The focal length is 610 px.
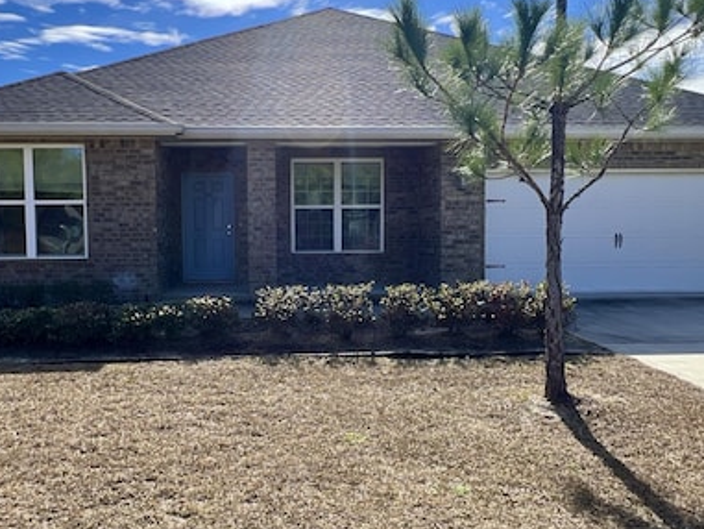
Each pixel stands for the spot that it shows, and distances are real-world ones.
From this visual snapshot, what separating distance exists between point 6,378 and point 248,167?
543 cm

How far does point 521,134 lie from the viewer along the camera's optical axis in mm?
5728

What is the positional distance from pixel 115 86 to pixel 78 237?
11.7 feet

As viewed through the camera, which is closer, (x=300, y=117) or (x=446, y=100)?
(x=446, y=100)

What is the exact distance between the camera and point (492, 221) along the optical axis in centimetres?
1115

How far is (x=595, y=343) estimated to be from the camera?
25.9 feet

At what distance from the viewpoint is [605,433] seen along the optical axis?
483 cm

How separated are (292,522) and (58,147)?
8035 mm

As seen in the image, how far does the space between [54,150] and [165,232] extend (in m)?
2.24

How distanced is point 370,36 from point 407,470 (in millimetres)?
11982

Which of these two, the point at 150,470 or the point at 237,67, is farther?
the point at 237,67

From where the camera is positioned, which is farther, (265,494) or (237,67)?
(237,67)

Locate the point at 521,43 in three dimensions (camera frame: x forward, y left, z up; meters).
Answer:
(4.65, -1.25, 1.65)

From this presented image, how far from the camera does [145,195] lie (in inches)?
371

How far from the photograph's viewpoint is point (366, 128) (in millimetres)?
10081

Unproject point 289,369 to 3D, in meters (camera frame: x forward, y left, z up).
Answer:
(6.54, 0.69, -1.12)

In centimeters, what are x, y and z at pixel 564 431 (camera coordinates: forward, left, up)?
(484, -160, -127)

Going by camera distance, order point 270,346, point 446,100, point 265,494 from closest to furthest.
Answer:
1. point 265,494
2. point 446,100
3. point 270,346

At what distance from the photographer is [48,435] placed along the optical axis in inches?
177

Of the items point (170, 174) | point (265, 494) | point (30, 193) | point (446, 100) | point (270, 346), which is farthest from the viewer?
point (170, 174)

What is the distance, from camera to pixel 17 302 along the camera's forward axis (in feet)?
29.0

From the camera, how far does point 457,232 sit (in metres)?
10.8

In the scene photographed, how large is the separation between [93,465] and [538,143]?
4.54 m
